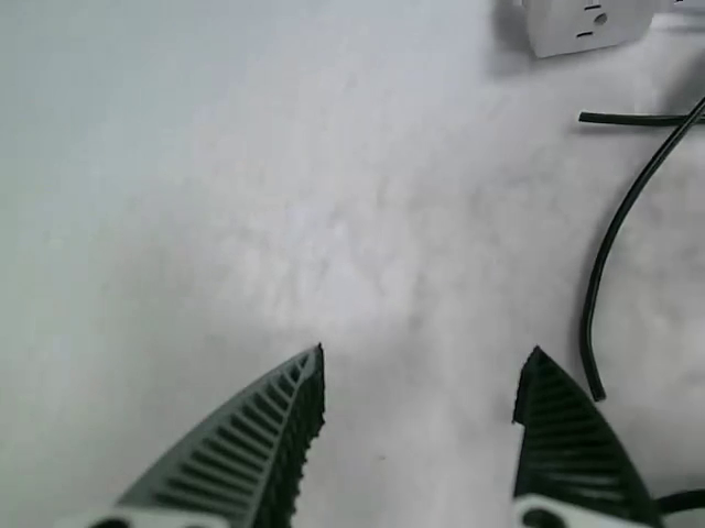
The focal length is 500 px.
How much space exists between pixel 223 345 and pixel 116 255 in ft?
0.189

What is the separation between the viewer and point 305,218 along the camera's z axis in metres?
0.182

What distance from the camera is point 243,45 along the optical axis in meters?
0.216

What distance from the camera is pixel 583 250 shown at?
0.163 metres

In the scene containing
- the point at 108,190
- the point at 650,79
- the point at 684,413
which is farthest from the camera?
the point at 108,190

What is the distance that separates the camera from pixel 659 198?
6.47 inches

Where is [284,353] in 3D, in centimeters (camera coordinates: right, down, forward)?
(-1.9, 3.2, 16.6)

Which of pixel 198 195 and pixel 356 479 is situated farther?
pixel 198 195

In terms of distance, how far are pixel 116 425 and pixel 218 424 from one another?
91mm

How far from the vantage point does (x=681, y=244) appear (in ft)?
0.521

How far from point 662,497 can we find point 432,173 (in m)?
0.119

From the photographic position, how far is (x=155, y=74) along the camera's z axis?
0.218 meters

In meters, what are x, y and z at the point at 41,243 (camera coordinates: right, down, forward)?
(-0.117, -0.006, 0.196)

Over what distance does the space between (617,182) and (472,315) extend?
67 mm

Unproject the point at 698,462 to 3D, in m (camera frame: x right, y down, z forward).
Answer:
(0.100, 0.057, 0.139)

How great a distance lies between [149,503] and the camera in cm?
7.8

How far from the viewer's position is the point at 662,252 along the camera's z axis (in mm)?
159

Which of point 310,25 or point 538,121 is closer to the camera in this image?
point 538,121

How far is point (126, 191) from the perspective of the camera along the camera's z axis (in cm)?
19.9

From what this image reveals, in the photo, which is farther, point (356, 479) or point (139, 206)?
point (139, 206)

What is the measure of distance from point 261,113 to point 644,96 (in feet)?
0.463

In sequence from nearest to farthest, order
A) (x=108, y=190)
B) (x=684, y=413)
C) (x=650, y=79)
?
(x=684, y=413) < (x=650, y=79) < (x=108, y=190)

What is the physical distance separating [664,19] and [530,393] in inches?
6.45
